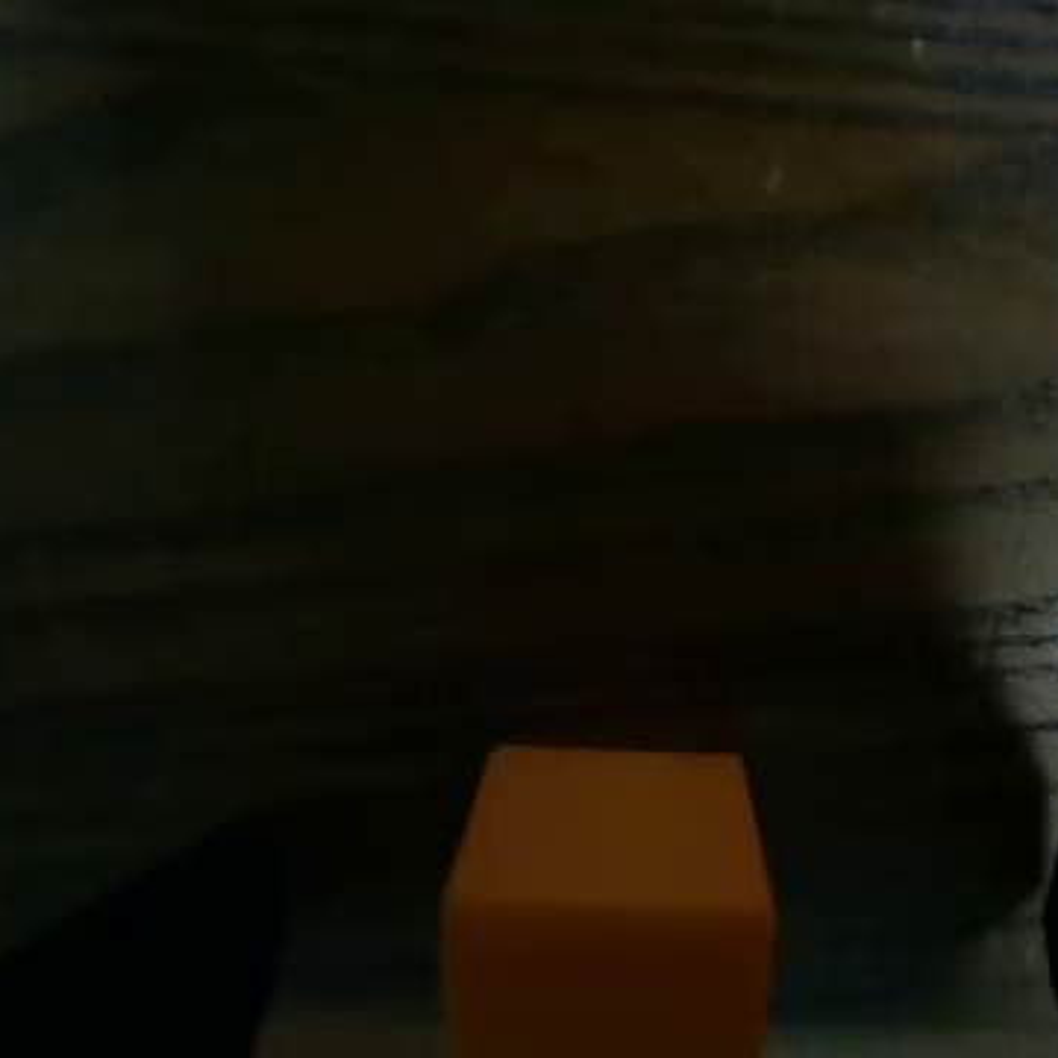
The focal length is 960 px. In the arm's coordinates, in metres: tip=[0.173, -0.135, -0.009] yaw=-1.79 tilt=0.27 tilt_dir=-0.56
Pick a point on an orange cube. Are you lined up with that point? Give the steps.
Orange cube: pixel (609, 915)
Spot straight below the gripper: (653, 869)
Offset right in the image ≈ -0.004 m
Offset up in the image ≈ 0.014 m, after correcting for the viewing angle (in raw pixels, the point is below the landing spot)
Image right, in the arm's axes = (cos(yaw), sin(yaw)) = (cos(-1.79), sin(-1.79)) = (-0.217, -0.976)
Image up, in the arm's axes = (-sin(yaw), cos(yaw)) = (0.976, -0.217)
Move = offset right × image right + offset up × image up = -0.004 × (-0.217, -0.976) + 0.014 × (0.976, -0.217) = (0.015, 0.001) m
New position = tip + move = (0.173, -0.135) + (0.015, 0.001) = (0.188, -0.134) m
Length of the move = √(0.015² + 0.001²) = 0.015 m
Lined up (within 0.02 m)? 0.015 < 0.02, so yes
